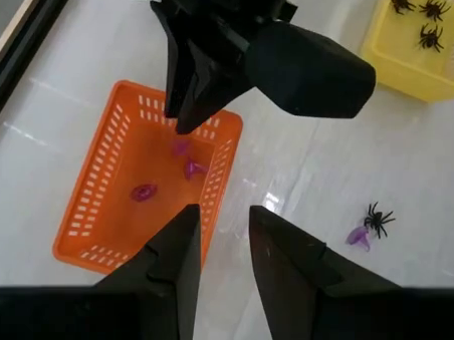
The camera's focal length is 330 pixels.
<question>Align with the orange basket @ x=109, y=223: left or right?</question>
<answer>left</answer>
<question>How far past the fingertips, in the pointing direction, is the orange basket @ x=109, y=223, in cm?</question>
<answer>around 17.0 centimetres</answer>
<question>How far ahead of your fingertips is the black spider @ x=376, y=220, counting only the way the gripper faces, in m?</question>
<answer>around 0.184 metres</answer>
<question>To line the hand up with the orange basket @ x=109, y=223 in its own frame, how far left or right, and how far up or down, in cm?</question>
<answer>left: 9.2 centimetres and down: 10.1 centimetres</answer>
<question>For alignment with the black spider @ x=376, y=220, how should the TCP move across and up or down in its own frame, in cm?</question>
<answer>right: 16.5 centimetres and down: 10.6 centimetres</answer>
